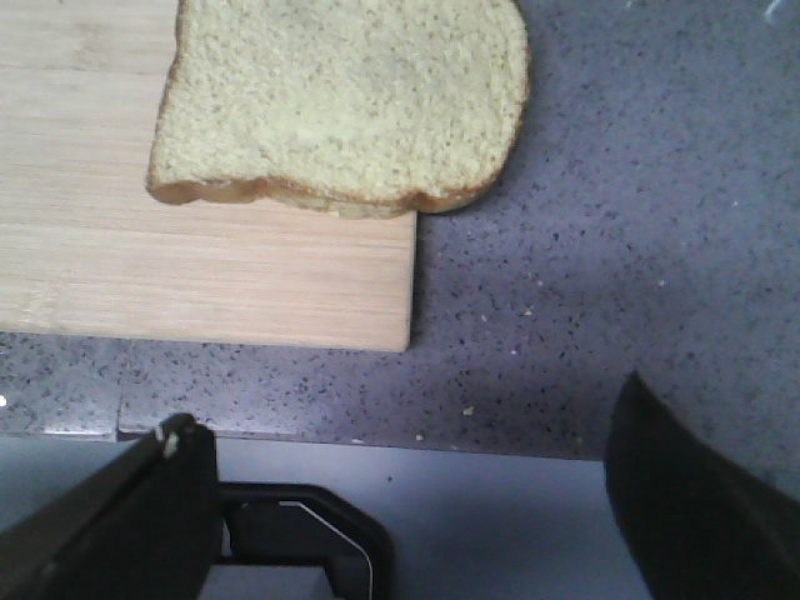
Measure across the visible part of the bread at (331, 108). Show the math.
Actual span ≈ 14.1 cm
Endpoints: (160, 108), (523, 108)
Apparent span = 523 − 160 = 363 px
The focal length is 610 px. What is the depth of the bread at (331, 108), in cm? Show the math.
Distance = focal length × actual span ÷ apparent span = 610 × 14.1 ÷ 363 = 23.7 cm
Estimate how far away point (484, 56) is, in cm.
24.5
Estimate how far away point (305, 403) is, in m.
0.253
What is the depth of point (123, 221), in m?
0.249
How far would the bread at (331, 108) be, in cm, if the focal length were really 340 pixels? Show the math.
Distance = focal length × actual span ÷ apparent span = 340 × 14.1 ÷ 363 = 13.2 cm
